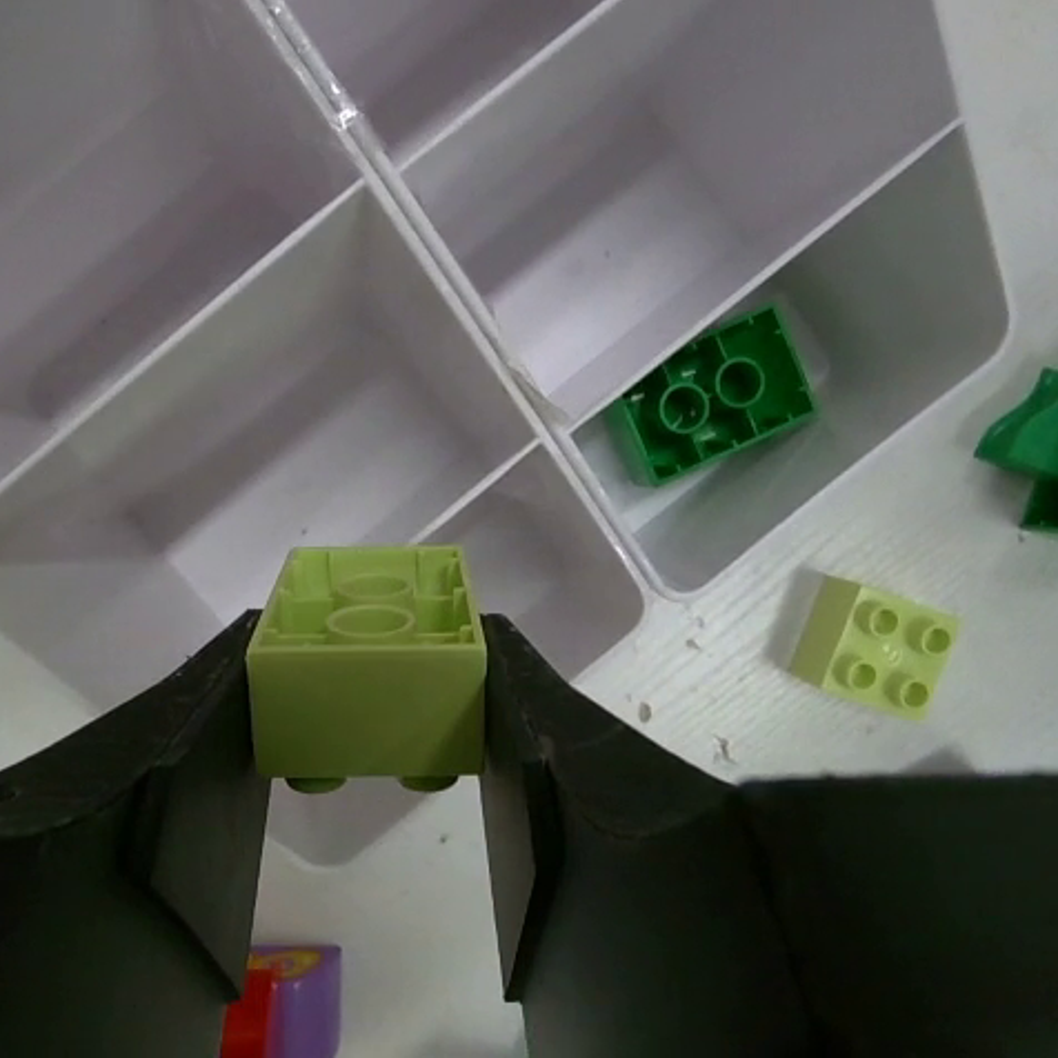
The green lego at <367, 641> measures 3.1 centimeters across.
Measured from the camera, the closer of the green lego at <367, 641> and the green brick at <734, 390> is the green lego.
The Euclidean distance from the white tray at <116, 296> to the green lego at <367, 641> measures 15.0 centimeters.
